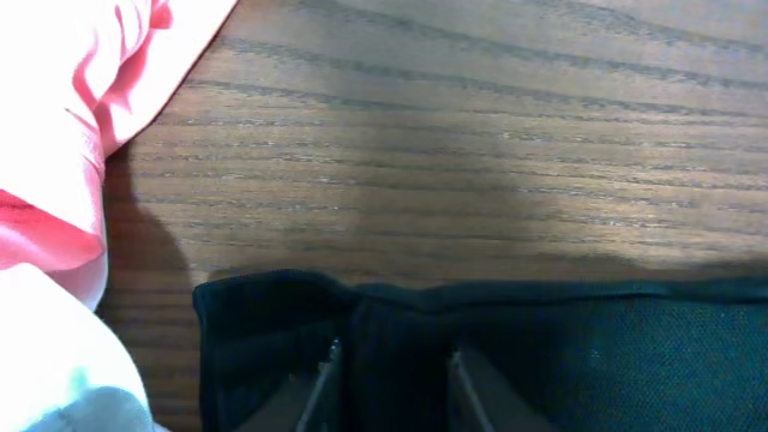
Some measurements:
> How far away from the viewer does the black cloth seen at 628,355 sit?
From where the picture was taken, the black cloth seen at 628,355 is about 9.9 cm away.
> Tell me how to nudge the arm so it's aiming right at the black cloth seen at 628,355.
The lateral and vertical move bringing the gripper in line with the black cloth seen at 628,355 is 6.3 cm right and 0.3 cm down.
